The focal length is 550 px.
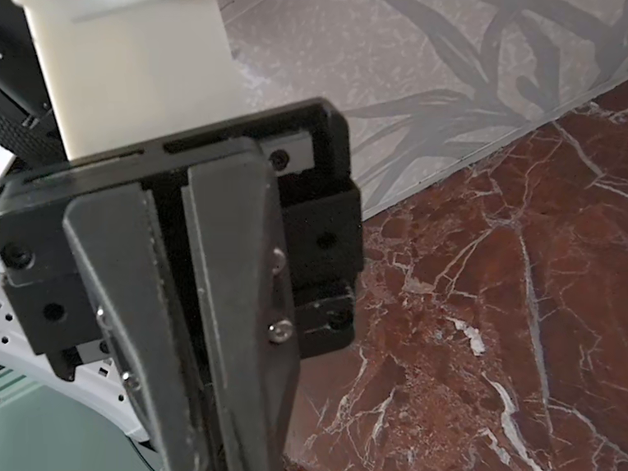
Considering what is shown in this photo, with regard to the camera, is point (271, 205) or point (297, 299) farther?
point (297, 299)

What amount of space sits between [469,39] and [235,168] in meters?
0.652

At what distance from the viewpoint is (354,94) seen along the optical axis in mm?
726

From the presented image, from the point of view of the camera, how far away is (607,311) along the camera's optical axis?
1.816 feet

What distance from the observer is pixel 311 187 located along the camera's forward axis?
0.534 feet

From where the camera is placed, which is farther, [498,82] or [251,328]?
[498,82]

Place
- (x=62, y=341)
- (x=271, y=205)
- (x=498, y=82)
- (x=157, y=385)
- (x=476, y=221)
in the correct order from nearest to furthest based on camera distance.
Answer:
(x=157, y=385)
(x=271, y=205)
(x=62, y=341)
(x=476, y=221)
(x=498, y=82)

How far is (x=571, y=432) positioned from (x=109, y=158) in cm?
47.4

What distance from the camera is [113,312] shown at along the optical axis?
10.7 cm

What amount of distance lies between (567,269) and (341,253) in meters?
0.491

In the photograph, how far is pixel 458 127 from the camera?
0.790 meters

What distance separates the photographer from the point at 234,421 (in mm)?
95

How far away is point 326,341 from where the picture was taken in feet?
0.558

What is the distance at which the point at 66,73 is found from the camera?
13.9 cm

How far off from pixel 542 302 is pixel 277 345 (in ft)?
1.694

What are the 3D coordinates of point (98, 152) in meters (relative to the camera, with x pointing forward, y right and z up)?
(0.152, -0.062, 0.022)

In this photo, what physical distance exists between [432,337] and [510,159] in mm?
237

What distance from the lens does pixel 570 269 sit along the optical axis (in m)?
0.596

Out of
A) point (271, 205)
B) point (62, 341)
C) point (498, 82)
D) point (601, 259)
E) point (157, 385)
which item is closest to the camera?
point (157, 385)

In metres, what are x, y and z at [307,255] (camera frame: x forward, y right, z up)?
(0.164, -0.003, -0.006)

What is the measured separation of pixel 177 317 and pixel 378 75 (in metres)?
0.647

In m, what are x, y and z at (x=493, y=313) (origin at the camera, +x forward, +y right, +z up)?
(0.596, 0.174, -0.076)

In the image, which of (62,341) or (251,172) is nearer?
(251,172)
